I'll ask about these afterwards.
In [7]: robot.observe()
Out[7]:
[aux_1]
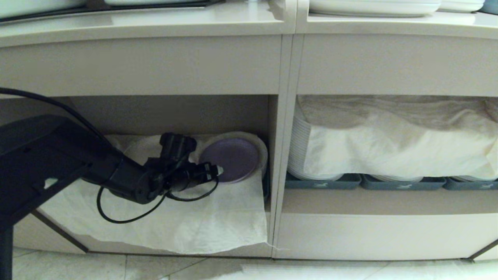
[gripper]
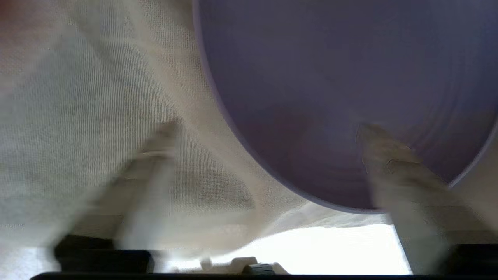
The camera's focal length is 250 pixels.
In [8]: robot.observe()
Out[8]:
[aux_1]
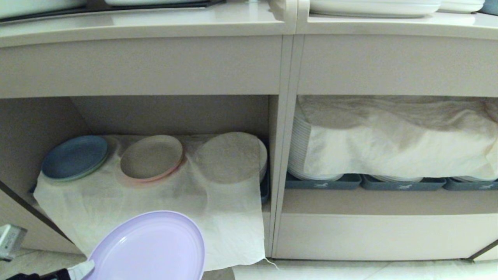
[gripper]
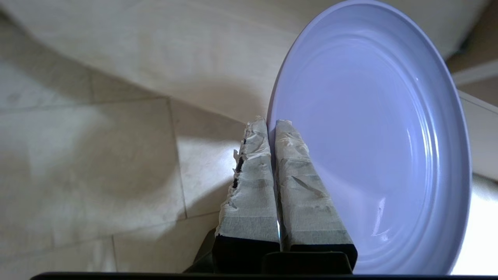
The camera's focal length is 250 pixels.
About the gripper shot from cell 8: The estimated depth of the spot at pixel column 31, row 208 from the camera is 0.558 meters.
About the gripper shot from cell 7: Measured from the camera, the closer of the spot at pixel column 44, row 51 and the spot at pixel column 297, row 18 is the spot at pixel column 44, row 51.
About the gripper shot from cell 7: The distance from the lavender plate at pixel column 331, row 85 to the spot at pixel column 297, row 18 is 0.042 meters.
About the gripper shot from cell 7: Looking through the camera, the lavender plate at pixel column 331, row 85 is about 0.149 meters away.
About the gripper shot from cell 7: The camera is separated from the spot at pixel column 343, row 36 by 0.146 meters.
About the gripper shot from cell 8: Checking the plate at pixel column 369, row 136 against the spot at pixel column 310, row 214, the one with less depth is the spot at pixel column 310, row 214.
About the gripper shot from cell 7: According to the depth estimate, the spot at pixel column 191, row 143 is 0.134 meters from the camera.
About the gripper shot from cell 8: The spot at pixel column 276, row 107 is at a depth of 0.136 meters.
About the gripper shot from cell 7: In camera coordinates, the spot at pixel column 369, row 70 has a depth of 0.155 meters.
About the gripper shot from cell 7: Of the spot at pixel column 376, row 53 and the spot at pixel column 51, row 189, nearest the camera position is the spot at pixel column 51, row 189.
